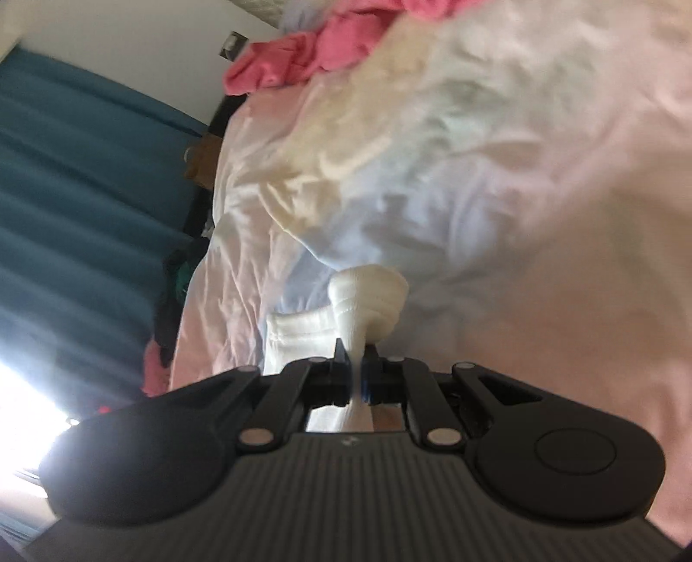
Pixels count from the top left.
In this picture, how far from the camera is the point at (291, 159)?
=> Along the camera's viewing axis, the point at (291, 159) is 18.4 inches out.
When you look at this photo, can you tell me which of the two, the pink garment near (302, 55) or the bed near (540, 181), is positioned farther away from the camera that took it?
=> Between the bed near (540, 181) and the pink garment near (302, 55), the one that lies farther from the camera is the pink garment.
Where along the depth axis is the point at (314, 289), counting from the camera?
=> The estimated depth of the point at (314, 289) from the camera is 12.7 inches.
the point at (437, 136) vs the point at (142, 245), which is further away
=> From the camera's viewpoint, the farther of the point at (437, 136) and the point at (142, 245) is the point at (142, 245).
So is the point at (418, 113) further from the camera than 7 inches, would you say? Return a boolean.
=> True
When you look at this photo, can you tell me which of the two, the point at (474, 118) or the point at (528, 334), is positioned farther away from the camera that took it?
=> Between the point at (474, 118) and the point at (528, 334), the more distant from the lens is the point at (474, 118).
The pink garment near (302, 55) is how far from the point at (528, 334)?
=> The segment joining the point at (528, 334) and the pink garment near (302, 55) has a length of 26.5 inches.
